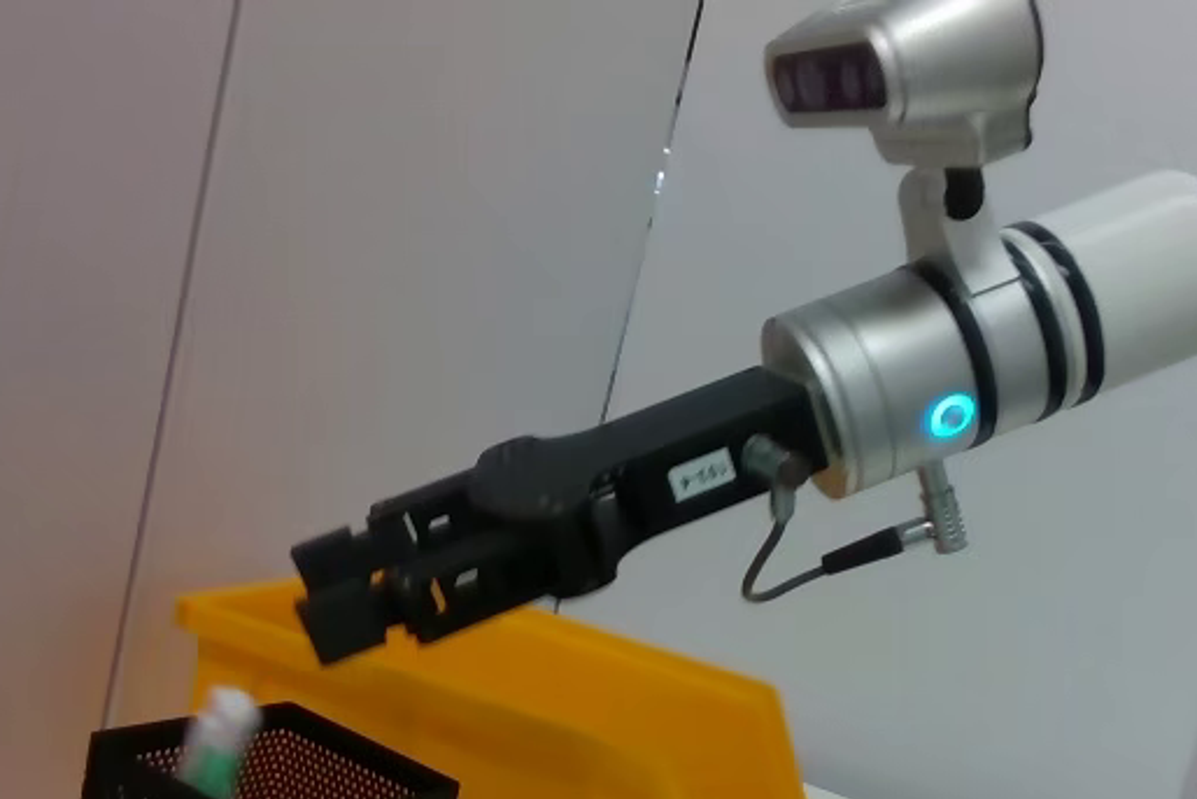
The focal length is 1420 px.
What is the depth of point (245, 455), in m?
0.575
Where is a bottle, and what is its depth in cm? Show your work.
Location: (220, 732)
Opposite edges: (186, 730), (245, 751)
Size in pixels = √((245 − 186)² + (751 − 730)²) = 63 px
Actual size ≈ 1.8 cm
Distance from the camera = focal length × actual size ÷ size in pixels = 1420 × 1.8 ÷ 63 = 40.6 cm
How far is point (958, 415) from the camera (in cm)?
42.8
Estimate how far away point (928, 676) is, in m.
0.870
